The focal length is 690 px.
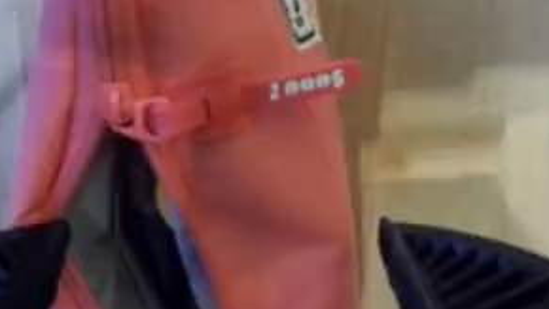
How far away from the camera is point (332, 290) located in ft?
0.71

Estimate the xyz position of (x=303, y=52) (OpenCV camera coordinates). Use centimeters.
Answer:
(0.9, -3.2, 21.7)

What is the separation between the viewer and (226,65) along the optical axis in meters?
0.19

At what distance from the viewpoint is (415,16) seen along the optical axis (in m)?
0.26

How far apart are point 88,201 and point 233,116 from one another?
0.175ft

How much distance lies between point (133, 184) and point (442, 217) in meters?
0.12

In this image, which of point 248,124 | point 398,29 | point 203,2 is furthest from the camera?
point 398,29

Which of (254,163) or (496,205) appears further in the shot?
(496,205)

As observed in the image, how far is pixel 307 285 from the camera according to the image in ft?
0.69

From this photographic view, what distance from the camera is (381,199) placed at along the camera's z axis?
27.3 cm

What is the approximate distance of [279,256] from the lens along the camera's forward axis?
0.672 ft

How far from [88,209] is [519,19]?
16.5 centimetres

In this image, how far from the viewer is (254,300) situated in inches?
8.07

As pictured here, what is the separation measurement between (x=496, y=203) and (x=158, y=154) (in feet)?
0.47

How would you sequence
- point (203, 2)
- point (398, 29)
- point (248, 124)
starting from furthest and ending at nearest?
point (398, 29)
point (248, 124)
point (203, 2)

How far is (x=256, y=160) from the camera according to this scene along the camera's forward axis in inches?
8.20

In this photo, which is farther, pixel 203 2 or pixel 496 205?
pixel 496 205

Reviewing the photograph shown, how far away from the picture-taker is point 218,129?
0.657 ft

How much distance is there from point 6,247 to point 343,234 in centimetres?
10.7

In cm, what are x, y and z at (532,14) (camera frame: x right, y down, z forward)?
(9.1, -5.0, 25.6)

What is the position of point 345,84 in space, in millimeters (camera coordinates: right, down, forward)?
(21, -21, 213)

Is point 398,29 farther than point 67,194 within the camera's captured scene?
Yes

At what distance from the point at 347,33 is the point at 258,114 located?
70 mm
